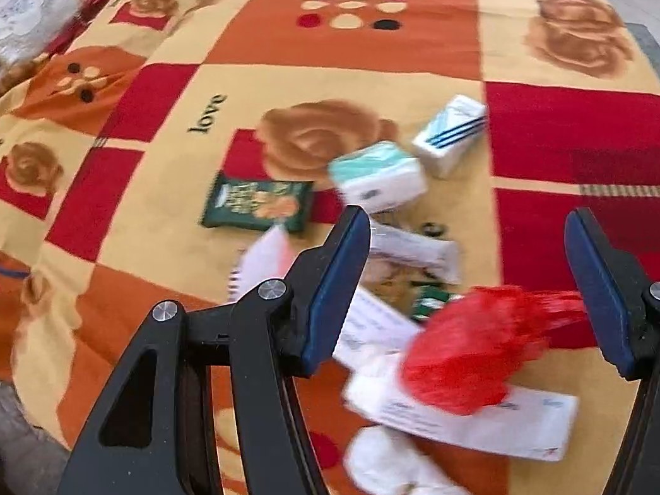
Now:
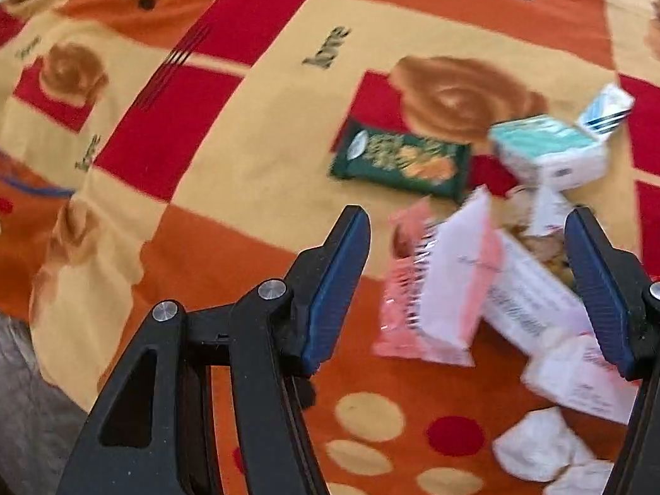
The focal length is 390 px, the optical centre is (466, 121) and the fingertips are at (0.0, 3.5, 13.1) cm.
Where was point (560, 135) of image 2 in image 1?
[382, 158]
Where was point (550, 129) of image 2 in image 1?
[375, 154]
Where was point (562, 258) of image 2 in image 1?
[399, 278]
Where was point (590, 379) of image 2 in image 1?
[406, 397]
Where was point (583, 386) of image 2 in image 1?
[398, 404]
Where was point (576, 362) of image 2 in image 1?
[387, 379]
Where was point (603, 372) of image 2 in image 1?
[423, 391]
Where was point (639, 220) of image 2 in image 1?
[498, 230]
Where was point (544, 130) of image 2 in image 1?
[369, 156]
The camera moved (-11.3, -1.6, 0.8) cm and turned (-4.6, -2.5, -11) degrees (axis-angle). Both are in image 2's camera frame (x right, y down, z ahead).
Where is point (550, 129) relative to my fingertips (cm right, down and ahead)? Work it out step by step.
In image 1: (375, 154)
Lens distortion: small
Without the rotation = (375, 154) rotated by (4.6, 2.5, 11) degrees = (391, 107)
Disparity in x = 391 - 550 = -159 px
Pixels from centre = 391 - 466 = -75 px
Depth = (focal length * move right - pixels from centre * move ahead) / disparity = (390 * (-11.3) - (-75) * 0.8) / (-159) = (-4407 - (-60)) / (-159) = -4347 / (-159) = 27.3 cm
Right of the camera = (x - centre x) * depth / focal length = (550 - 466) * 27.3 / 390 = 5.9 cm
Down from the camera = (y - centre y) * depth / focal length = (129 - 121) * 27.3 / 390 = 0.6 cm
Offset = (right, down, depth) - fingertips = (5.9, 0.6, 27.3) - (0.0, 3.5, 13.1) = (5.9, -2.9, 14.2) cm
Would closing now pinch that exact spot? no
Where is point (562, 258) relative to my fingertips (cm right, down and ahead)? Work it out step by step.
In image 1: (399, 278)
Lens distortion: too large to triangulate
Depth by eye ≈ 24.4 cm
Right of the camera ≈ 6.4 cm
Down from the camera ≈ 9.1 cm
Offset = (right, down, depth) - fingertips = (6.4, 9.1, 24.4) - (0.0, 3.5, 13.1) = (6.4, 5.6, 11.3) cm
Would closing now pinch that exact spot? no
